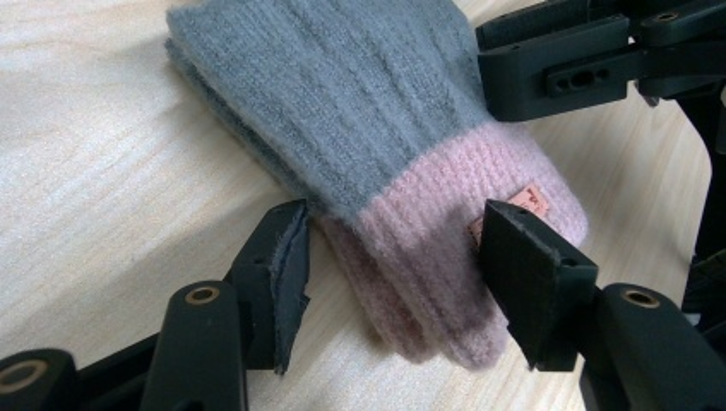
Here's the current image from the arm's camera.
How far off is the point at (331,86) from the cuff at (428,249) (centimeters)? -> About 4.7 centimeters.
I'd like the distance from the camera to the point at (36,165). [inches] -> About 3.5 inches.
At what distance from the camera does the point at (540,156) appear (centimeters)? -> About 11.7 centimeters.
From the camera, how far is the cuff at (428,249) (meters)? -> About 0.091 meters.
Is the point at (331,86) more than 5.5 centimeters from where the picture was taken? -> Yep.
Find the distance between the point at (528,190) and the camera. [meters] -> About 0.106 meters.
